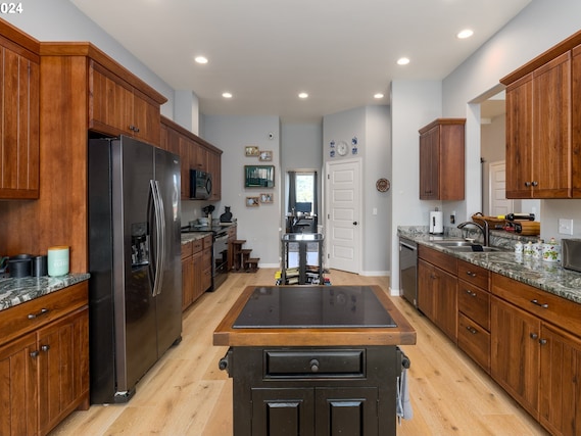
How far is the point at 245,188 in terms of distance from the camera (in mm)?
6615

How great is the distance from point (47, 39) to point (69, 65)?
971mm

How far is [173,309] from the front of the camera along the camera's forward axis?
2.95 metres

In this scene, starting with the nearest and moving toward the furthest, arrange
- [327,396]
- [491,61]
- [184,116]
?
[327,396]
[491,61]
[184,116]

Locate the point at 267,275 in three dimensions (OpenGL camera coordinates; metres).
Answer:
(-0.43, -1.07, -5.95)

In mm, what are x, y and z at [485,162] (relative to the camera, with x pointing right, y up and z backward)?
(3849, 1084, -6087)

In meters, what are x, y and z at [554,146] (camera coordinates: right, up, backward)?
(1.74, 0.47, -2.01)

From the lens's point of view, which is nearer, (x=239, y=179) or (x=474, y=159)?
(x=474, y=159)

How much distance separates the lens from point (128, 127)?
2.52 m

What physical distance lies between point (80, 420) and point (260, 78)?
426cm

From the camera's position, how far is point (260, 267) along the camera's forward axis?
6.64m

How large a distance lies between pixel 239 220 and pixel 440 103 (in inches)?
166

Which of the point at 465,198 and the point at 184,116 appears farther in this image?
the point at 184,116

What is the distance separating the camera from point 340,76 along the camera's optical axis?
4467mm

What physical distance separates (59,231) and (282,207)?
513cm

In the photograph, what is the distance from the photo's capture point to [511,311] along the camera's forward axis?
2.03 meters

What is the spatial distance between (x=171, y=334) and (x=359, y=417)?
7.23ft

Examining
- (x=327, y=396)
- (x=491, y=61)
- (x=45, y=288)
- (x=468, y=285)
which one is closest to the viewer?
(x=327, y=396)

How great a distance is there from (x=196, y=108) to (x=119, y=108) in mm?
3204

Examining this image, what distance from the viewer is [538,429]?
1.87 meters

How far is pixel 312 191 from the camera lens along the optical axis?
33.6 ft

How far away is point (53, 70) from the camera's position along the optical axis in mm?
2069

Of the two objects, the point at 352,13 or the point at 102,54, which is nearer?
the point at 102,54
